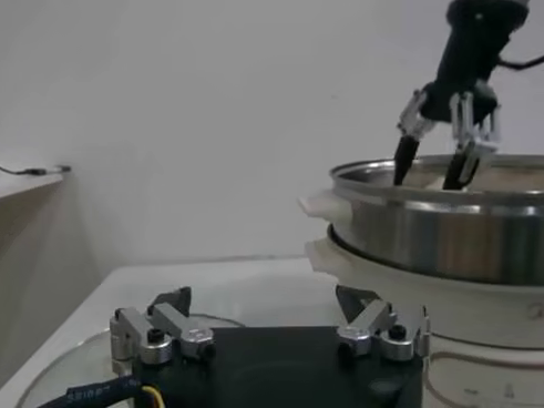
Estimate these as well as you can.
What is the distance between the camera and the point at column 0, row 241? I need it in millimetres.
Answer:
I'd estimate 738 mm.
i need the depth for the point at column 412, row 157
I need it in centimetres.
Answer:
Its depth is about 43.8 cm.
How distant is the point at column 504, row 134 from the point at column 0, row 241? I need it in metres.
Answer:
Straight line: 1.069 m.
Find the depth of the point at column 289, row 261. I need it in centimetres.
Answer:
It's roughly 75.5 cm from the lens.
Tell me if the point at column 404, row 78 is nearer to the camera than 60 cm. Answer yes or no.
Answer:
No
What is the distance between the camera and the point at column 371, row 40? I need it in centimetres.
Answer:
Approximately 70.2 cm.
